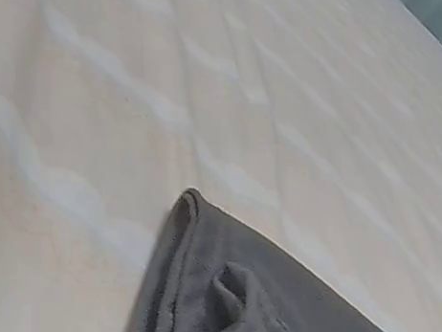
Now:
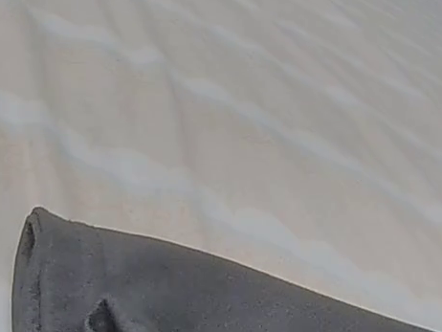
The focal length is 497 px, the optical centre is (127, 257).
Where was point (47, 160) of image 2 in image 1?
[188, 156]
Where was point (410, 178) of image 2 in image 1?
[430, 255]
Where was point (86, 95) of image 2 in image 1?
[213, 114]
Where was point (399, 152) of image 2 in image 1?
[426, 232]
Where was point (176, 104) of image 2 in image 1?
[273, 143]
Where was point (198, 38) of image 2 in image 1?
[295, 94]
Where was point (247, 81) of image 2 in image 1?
[325, 140]
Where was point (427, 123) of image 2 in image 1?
out of view
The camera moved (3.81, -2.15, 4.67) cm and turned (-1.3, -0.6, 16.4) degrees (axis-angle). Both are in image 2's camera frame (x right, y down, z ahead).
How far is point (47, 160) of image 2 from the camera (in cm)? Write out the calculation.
Match in image 1: (188, 156)
Lens distortion: small
Without the rotation = (188, 156) rotated by (1.3, 0.6, -16.4) degrees = (161, 130)
Parallax in x = 161 - 47 = 114 px
Pixels from centre = 161 - 127 = 34 px
Depth = (focal length * move right - pixels from centre * move ahead) / parallax = (497 * 3.81 - 34 * 4.67) / 114 = (1893.57 - 158.78) / 114 = 1734.79 / 114 = 15.2 cm
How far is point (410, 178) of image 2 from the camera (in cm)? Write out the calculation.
Match in image 1: (430, 255)
Lens distortion: too large to triangulate
Estimated depth ~ 24.7 cm
